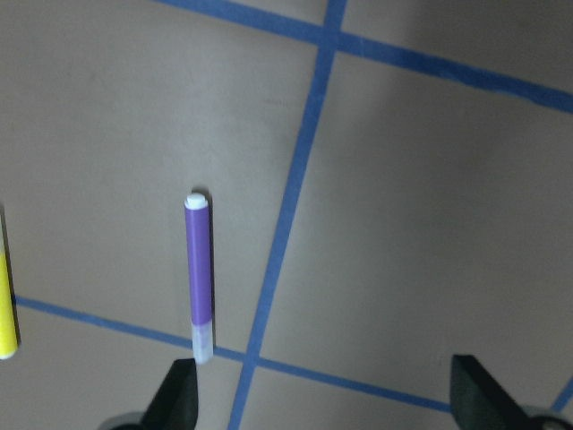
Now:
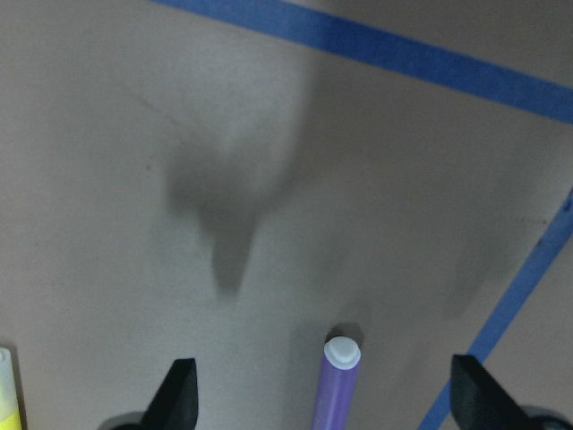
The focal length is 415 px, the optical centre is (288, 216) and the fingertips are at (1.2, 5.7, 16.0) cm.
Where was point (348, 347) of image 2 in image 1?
[198, 197]
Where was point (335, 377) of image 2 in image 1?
[190, 216]
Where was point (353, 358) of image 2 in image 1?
[200, 203]
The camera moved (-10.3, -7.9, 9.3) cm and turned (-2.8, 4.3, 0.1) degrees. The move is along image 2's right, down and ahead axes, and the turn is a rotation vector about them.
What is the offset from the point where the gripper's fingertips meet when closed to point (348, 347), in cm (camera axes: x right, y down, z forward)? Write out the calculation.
Match in image 1: (198, 197)
Lens distortion: small
Corrected for the turn = (198, 197) rotated by (2.8, -4.3, -0.1) degrees = (164, 176)
Parallax in x = 164 - 348 = -184 px
Pixels from centre = 164 - 288 = -124 px
Depth = (focal length * move right - pixels from centre * move ahead) / parallax = (415 * (-10.3) - (-124) * 9.3) / (-184) = (-4274.5 - (-1153.2)) / (-184) = -3121.3 / (-184) = 17.0 cm
Right of the camera = (x - centre x) * depth / focal length = (348 - 288) * 17.0 / 415 = 2.5 cm
Down from the camera = (y - centre y) * depth / focal length = (347 - 216) * 17.0 / 415 = 5.4 cm
Offset = (right, down, depth) - fingertips = (2.5, 5.4, 17.0) - (1.2, 5.7, 16.0) = (1.3, -0.3, 1.0) cm
Between the fingers? maybe
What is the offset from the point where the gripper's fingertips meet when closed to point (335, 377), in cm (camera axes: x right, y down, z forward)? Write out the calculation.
Match in image 1: (190, 216)
Lens distortion: small
Corrected for the turn = (190, 216) rotated by (2.8, -4.3, -0.1) degrees = (156, 196)
Parallax in y = 196 - 377 = -181 px
Pixels from centre = 196 - 216 = -20 px
Depth = (focal length * move down - pixels from centre * move ahead) / parallax = (415 * (-7.9) - (-20) * 9.3) / (-181) = (-3278.5 - (-186)) / (-181) = -3092.5 / (-181) = 17.1 cm
Right of the camera = (x - centre x) * depth / focal length = (335 - 288) * 17.1 / 415 = 1.9 cm
Down from the camera = (y - centre y) * depth / focal length = (377 - 216) * 17.1 / 415 = 6.6 cm
Offset = (right, down, depth) - fingertips = (1.9, 6.6, 17.1) - (1.2, 5.7, 16.0) = (0.7, 0.9, 1.1) cm
Between the fingers? maybe
